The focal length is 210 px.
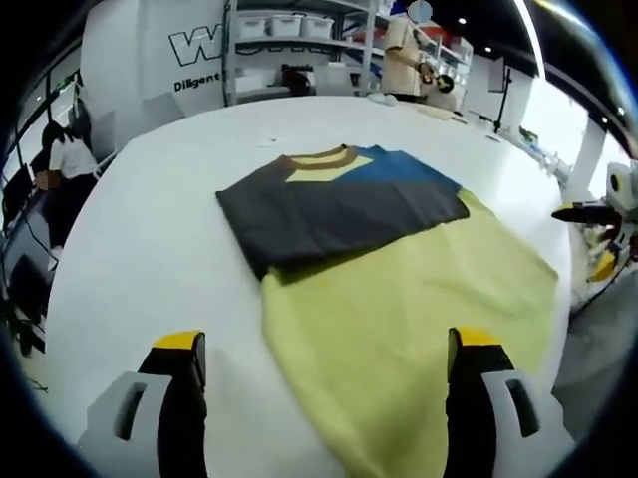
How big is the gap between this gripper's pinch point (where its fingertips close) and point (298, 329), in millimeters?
25

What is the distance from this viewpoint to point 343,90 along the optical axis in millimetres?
1719

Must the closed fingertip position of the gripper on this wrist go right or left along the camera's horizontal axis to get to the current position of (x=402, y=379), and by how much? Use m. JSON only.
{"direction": "right", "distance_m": 0.056}

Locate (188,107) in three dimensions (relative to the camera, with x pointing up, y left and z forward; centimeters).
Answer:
(143.9, 147.1, 160.8)

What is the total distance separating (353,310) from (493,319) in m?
0.144

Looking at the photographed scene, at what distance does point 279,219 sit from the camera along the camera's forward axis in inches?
8.15

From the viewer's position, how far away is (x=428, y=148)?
433mm

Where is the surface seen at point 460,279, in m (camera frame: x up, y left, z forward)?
(-0.040, -0.134, 0.175)

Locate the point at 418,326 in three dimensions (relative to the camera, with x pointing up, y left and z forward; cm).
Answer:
(-6.8, -7.3, 14.3)

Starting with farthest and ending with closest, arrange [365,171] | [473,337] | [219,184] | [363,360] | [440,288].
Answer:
1. [365,171]
2. [219,184]
3. [440,288]
4. [363,360]
5. [473,337]

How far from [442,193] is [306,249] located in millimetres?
227

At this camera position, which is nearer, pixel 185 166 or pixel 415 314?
pixel 415 314

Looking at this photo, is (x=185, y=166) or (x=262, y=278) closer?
(x=262, y=278)

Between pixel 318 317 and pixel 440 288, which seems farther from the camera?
pixel 440 288

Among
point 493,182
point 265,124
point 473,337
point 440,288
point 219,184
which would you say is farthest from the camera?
point 265,124

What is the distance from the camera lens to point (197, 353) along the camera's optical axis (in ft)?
0.255

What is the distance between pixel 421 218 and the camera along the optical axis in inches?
9.03

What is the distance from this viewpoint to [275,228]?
0.645ft

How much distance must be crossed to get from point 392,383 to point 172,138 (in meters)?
0.702

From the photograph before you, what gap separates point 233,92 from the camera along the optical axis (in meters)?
1.388

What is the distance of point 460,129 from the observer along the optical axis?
0.763 metres

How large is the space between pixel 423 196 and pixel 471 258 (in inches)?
4.27

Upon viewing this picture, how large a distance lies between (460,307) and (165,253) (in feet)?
0.958

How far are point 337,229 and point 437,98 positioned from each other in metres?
2.355

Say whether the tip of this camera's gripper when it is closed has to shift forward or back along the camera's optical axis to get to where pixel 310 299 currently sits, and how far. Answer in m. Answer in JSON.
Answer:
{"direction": "forward", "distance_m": 0.031}

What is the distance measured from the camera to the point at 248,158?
1.053ft

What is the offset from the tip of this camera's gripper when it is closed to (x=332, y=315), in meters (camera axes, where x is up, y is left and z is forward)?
(-0.005, -0.009, 0.023)
